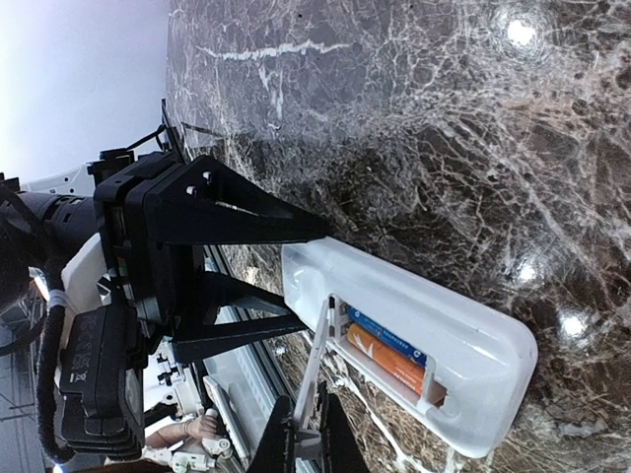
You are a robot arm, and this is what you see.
* **viewer distance to the point at x=265, y=87:** 19.4 cm
* **viewer distance to the point at x=473, y=304:** 9.0 cm
* **viewer distance to the point at x=521, y=432:** 8.1 cm
* **viewer distance to the point at x=224, y=240:** 13.8 cm
* **viewer distance to the point at x=90, y=217:** 15.1 cm
* **viewer distance to the point at x=367, y=208:** 13.4 cm
* **lens-to-point at x=351, y=267 distance:** 12.8 cm
